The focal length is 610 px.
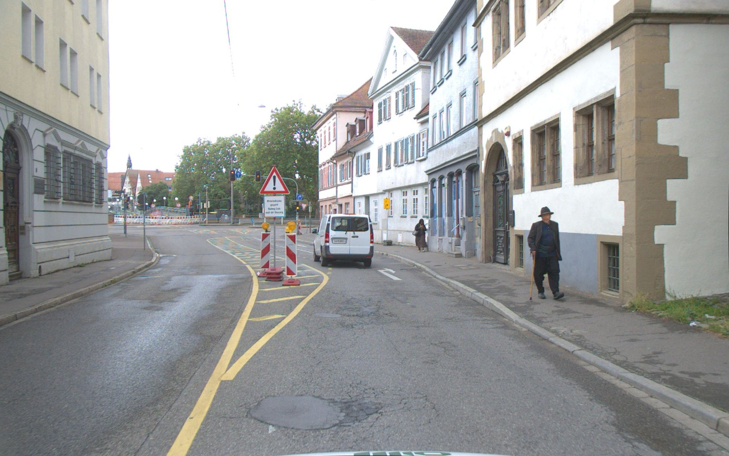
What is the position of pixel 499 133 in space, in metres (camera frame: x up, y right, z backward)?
(2.64, 3.96, -18.84)

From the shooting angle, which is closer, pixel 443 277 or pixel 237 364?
pixel 237 364

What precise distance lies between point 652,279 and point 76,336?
9012 mm

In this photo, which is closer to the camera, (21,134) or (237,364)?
(237,364)

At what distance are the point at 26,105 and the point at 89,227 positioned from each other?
23.9 ft

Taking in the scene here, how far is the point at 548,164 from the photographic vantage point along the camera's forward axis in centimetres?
1454

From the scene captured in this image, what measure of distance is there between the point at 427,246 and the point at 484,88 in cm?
1192

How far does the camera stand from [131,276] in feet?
62.9

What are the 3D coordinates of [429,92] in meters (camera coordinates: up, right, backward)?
(7.29, 3.43, -35.55)

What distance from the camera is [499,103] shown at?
1884 cm

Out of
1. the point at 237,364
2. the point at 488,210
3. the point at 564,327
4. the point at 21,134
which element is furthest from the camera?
the point at 488,210

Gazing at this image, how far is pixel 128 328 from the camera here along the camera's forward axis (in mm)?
9297

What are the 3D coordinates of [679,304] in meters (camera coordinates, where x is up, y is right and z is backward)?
(-1.22, 4.94, -9.79)

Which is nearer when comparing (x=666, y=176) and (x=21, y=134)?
(x=666, y=176)

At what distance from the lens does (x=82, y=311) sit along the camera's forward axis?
36.8ft

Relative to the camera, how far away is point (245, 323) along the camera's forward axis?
9.62 m

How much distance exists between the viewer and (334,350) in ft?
25.2

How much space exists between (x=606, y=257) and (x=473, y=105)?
1260 centimetres

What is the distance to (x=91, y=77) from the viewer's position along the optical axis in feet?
75.6

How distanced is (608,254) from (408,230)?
27.1 m

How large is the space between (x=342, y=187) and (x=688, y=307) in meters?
45.9

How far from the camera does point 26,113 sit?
1645 cm

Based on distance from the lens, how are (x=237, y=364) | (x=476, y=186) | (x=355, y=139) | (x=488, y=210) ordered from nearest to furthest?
1. (x=237, y=364)
2. (x=488, y=210)
3. (x=476, y=186)
4. (x=355, y=139)
